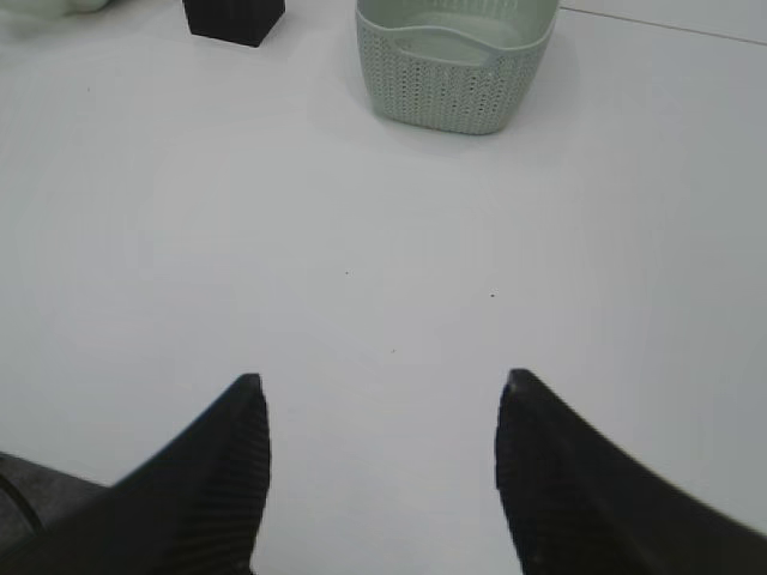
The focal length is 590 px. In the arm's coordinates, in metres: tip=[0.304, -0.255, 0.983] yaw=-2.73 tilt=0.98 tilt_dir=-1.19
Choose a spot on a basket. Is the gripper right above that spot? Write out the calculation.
Basket: at (456, 66)
Going straight down, the gripper lands at: (355, 536)
Gap right in the image ≈ 0.069 m
Gap up in the image ≈ 0.307 m
Image right, in the arm's axes = (cos(yaw), sin(yaw)) = (cos(-2.73), sin(-2.73)) = (-0.916, -0.400)
Image up, in the arm's axes = (-sin(yaw), cos(yaw)) = (0.400, -0.916)
Move = gap right × image right + gap up × image up = 0.069 × (-0.916, -0.400) + 0.307 × (0.400, -0.916) = (0.060, -0.309) m
New position = tip + move = (0.304, -0.255) + (0.060, -0.309) = (0.364, -0.564) m
Length of the move = √(0.060² + (-0.309)²) = 0.315 m
Lined up (within 0.02 m)? 0.315 ≥ 0.02, so no
